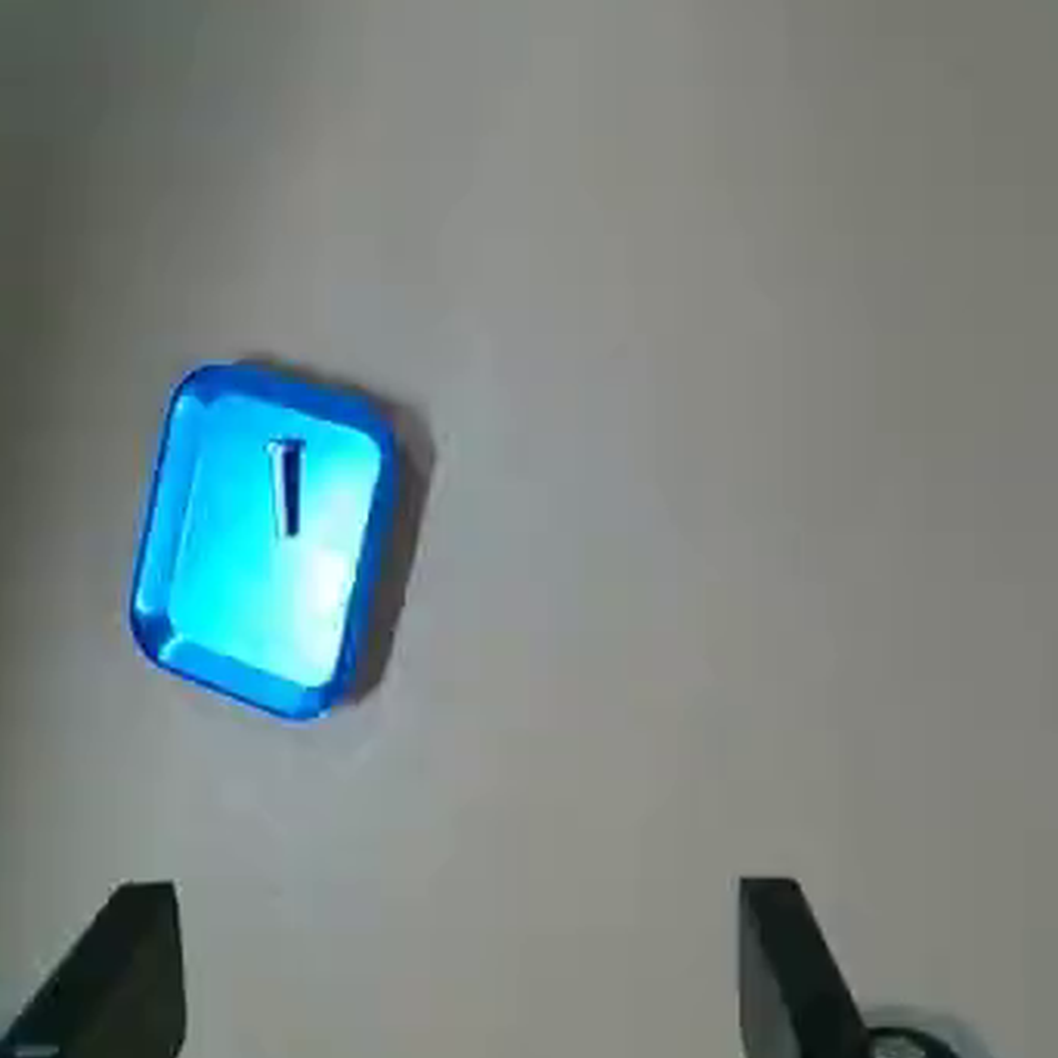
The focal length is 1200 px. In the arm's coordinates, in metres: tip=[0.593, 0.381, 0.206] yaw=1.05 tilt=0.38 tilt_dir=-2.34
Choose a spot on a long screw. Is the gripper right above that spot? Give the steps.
Long screw: at (286, 490)
Where the gripper would land: (762, 659)
Gap right in the image ≈ -0.156 m
Gap up in the image ≈ 0.049 m
Image right, in the arm's axes = (cos(yaw), sin(yaw)) = (cos(1.05), sin(1.05)) = (0.498, 0.867)
Image up, in the arm's axes = (-sin(yaw), cos(yaw)) = (-0.867, 0.498)
Move = gap right × image right + gap up × image up = -0.156 × (0.498, 0.867) + 0.049 × (-0.867, 0.498) = (-0.120, -0.111) m
Target = tip + move = (0.593, 0.381) + (-0.120, -0.111) = (0.473, 0.270) m
Distance to move = √((-0.120)² + (-0.111)²) = 0.163 m
Lined up (within 0.02 m)? 0.163 ≥ 0.02, so no
